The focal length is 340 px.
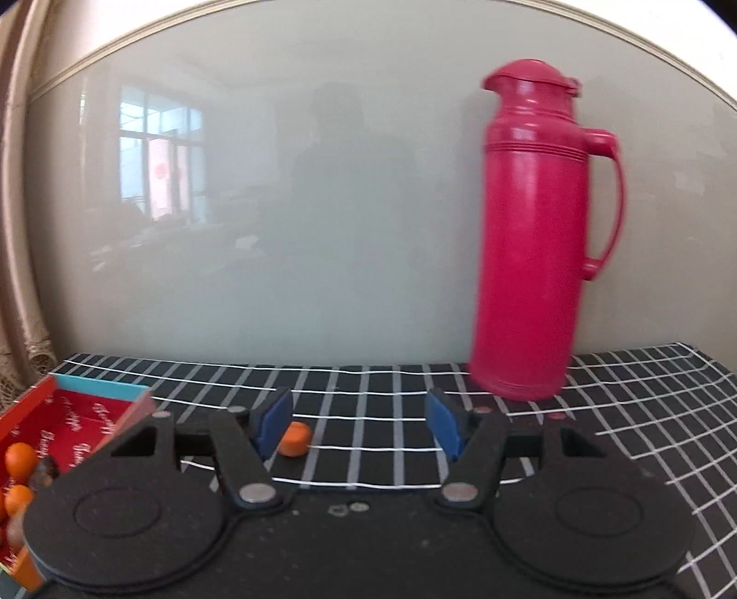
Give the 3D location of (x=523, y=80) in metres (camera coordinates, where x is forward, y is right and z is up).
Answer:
(0.274, 0.175, 0.249)

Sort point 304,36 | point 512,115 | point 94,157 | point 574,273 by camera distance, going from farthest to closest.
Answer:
point 94,157, point 304,36, point 574,273, point 512,115

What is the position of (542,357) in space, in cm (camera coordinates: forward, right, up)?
(34.6, 20.6, -5.0)

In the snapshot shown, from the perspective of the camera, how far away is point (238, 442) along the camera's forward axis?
0.074m

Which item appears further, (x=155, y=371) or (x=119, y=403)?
(x=155, y=371)

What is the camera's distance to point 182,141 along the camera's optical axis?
399mm

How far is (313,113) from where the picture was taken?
0.385 metres

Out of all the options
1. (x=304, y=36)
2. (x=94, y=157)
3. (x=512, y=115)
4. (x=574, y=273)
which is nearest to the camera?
(x=512, y=115)

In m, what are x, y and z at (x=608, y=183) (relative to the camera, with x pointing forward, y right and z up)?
(0.382, 0.368, 0.191)

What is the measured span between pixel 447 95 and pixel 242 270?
365 millimetres

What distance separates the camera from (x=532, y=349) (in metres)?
0.346

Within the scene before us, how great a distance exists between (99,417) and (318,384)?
28.1 centimetres

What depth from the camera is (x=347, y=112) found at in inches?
15.08

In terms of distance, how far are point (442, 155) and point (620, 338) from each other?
1.373 feet

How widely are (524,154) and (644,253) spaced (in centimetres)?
32.6

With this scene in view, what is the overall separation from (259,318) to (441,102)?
389mm

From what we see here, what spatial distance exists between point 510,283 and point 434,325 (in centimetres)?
14.5

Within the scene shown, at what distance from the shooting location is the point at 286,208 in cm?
42.8

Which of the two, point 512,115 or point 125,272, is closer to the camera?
point 512,115

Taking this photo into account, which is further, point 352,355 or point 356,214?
point 352,355

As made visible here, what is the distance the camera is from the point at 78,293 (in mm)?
484

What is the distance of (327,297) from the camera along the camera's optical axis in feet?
1.520

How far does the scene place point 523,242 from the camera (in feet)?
1.059
